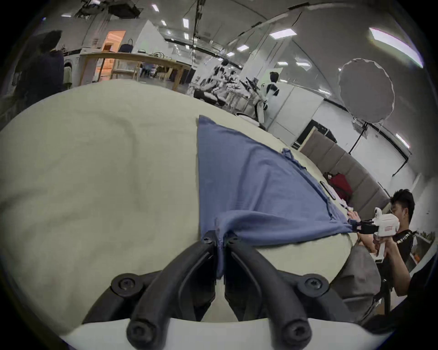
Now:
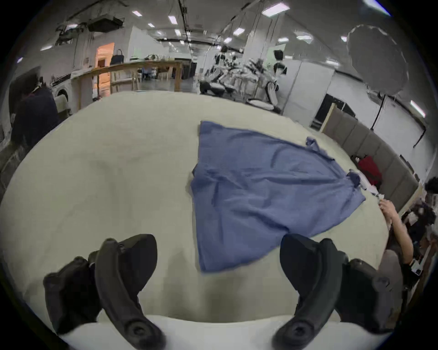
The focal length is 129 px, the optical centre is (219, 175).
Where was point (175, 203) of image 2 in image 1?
[179, 150]
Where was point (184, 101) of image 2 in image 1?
[184, 100]
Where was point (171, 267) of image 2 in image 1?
[174, 181]
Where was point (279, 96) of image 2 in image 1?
[266, 115]
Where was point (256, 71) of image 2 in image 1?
[250, 88]
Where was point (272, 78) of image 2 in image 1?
[263, 97]
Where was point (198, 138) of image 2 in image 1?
[196, 127]
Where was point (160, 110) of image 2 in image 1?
[165, 101]
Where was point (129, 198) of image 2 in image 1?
[146, 141]
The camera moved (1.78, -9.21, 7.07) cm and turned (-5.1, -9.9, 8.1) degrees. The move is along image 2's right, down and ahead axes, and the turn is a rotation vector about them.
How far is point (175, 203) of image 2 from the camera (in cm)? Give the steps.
Match in image 1: (179, 150)
Lens distortion: small
Corrected for the turn = (179, 150) rotated by (5.1, 9.9, -8.1) degrees = (198, 143)
Parallax in y = 143 - 203 = -60 px
Pixels from centre = 143 - 175 = -32 px
Depth = (focal length * move down - pixels from centre * move ahead) / parallax = (129 * (-9.21) - (-32) * 7.07) / (-60) = (-1188.09 - (-226.24)) / (-60) = -961.85 / (-60) = 16.0 cm
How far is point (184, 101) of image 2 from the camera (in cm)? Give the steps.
Match in image 1: (184, 100)
Lens distortion: too large to triangulate
Depth by eye ≈ 52.4 cm
